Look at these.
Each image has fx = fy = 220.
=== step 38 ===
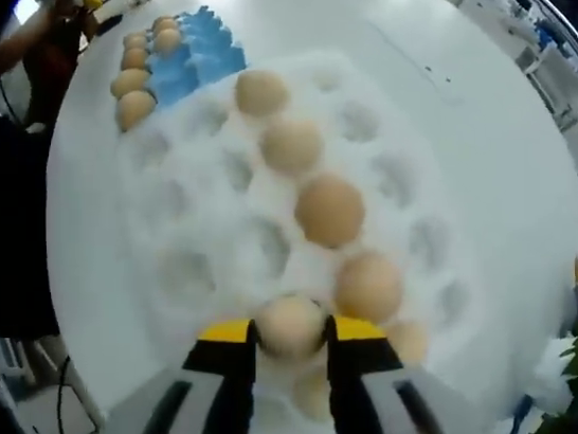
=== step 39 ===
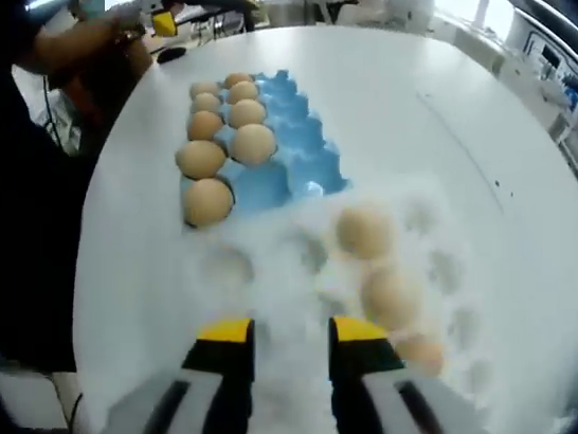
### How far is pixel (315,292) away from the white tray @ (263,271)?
Around 3.8 cm, point to point.

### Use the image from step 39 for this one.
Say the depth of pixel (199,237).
Roughly 16.0 cm from the viewpoint.

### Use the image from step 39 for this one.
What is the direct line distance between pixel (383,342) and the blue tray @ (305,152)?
I'd say 17.2 cm.

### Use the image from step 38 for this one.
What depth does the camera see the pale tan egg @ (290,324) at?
Roughly 10.1 cm from the viewpoint.

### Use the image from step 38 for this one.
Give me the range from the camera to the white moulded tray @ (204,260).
Maybe 12.8 cm.

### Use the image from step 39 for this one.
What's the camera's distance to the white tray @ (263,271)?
Depth: 14.7 cm.

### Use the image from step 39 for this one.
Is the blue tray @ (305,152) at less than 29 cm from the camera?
Yep.

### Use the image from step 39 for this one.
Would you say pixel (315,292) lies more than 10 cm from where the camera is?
Yep.

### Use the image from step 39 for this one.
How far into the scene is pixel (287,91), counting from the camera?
Around 25.7 cm.

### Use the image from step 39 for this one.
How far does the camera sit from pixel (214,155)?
It's about 18.7 cm away.

